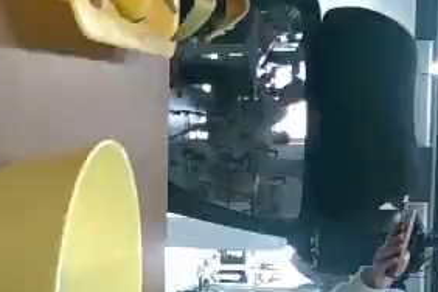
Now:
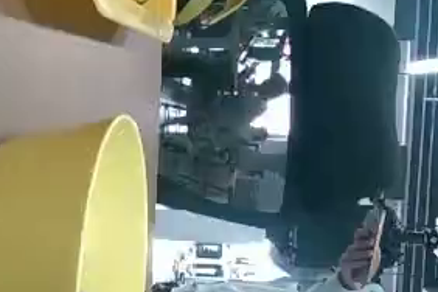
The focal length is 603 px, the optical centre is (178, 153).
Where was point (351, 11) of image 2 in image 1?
[364, 15]
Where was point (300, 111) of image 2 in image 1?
[314, 117]
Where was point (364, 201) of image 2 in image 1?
[386, 205]
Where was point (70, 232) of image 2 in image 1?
[45, 264]
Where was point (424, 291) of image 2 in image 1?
out of view
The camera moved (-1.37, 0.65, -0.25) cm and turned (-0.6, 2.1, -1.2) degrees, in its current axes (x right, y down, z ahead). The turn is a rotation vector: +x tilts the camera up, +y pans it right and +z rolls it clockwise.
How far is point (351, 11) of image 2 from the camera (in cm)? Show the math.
Same point in image 1: (364, 15)
Lens distortion: small
Without the rotation = (364, 15) rotated by (0.6, -2.1, 1.2) degrees = (343, 14)
Shift in x = 343 - 351 = -8 px, too small to triangulate
Estimated depth ≈ 117.9 cm
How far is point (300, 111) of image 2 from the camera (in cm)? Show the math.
Same point in image 1: (314, 117)
Lens distortion: small
Without the rotation = (314, 117) rotated by (0.6, -2.1, 1.2) degrees = (292, 114)
Shift in x = 292 - 300 = -8 px, too small to triangulate
Estimated depth ≈ 118.1 cm
